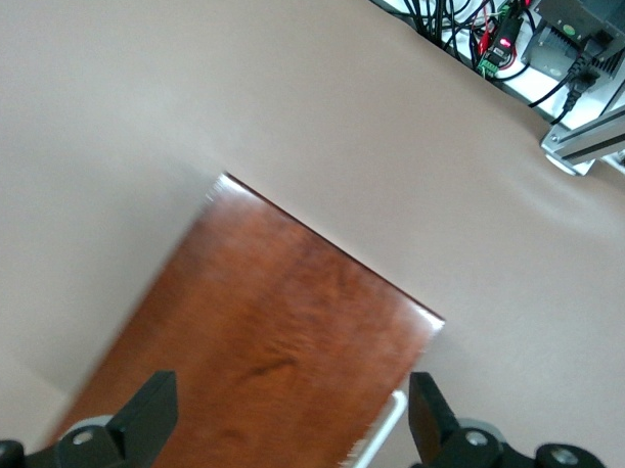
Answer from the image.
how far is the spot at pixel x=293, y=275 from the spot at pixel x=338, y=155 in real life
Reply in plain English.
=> Roughly 27.7 centimeters in a straight line.
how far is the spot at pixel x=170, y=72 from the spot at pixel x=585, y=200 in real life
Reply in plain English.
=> Roughly 66.6 centimeters in a straight line.
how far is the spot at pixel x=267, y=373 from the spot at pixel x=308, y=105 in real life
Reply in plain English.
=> Roughly 40.3 centimeters in a straight line.
